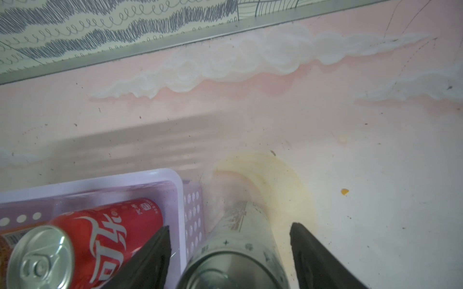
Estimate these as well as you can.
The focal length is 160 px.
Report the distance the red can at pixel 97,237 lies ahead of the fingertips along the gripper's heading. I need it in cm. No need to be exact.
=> About 2 centimeters.
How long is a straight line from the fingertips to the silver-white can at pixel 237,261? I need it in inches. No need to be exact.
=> About 1 inch.
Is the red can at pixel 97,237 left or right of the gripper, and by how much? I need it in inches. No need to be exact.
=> Left by 4 inches.
